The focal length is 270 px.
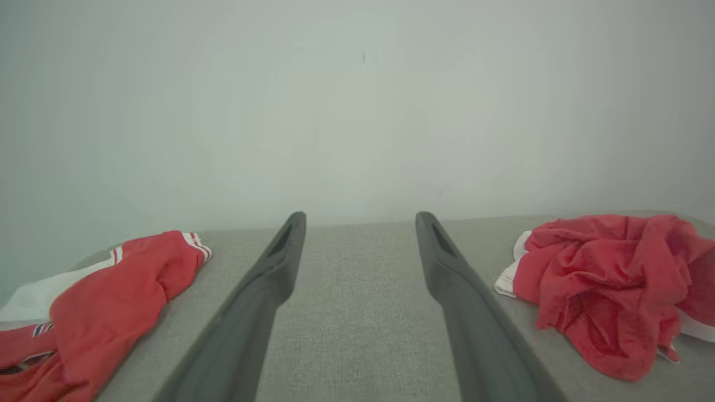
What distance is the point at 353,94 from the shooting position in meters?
0.486

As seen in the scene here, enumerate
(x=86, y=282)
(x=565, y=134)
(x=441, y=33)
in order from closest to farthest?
(x=86, y=282) → (x=441, y=33) → (x=565, y=134)

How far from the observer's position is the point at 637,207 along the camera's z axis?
0.650m

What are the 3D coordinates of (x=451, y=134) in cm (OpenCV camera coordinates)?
(18.5, -15.5, 53.6)

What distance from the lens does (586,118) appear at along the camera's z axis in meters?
0.543

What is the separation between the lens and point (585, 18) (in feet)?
1.508

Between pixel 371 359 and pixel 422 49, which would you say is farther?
pixel 422 49

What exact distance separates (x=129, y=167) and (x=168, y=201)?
92 millimetres

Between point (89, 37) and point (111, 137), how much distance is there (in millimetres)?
163

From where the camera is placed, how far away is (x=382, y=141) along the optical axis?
0.529 m

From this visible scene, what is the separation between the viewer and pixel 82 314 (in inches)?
8.85

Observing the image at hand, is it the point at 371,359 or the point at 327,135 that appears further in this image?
the point at 327,135

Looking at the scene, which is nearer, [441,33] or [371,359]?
[371,359]

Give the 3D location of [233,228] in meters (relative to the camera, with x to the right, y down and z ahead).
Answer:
(-0.266, 0.033, 0.577)

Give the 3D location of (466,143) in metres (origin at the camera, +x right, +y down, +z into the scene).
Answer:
(0.221, -0.140, 0.546)

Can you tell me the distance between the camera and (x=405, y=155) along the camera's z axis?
1.788 ft

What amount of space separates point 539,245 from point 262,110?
1.567 ft

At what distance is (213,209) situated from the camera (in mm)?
557

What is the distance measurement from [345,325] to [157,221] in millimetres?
519

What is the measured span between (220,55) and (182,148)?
0.183m

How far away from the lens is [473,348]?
0.067 metres

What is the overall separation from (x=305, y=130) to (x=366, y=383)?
1.406ft

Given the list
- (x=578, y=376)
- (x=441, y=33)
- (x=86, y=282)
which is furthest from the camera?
(x=441, y=33)
